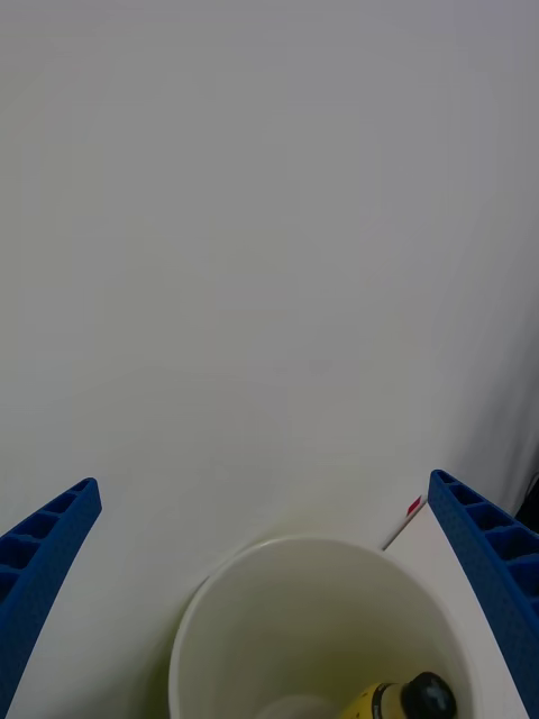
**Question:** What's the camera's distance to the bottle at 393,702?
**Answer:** about 30.4 cm

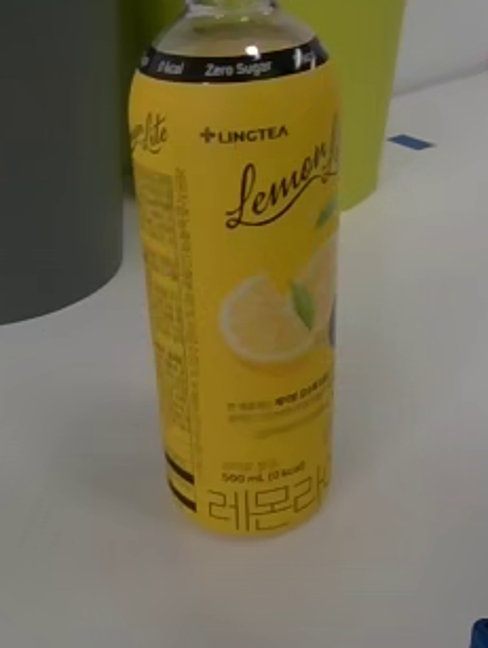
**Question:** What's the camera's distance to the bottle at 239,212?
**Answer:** about 24.0 cm

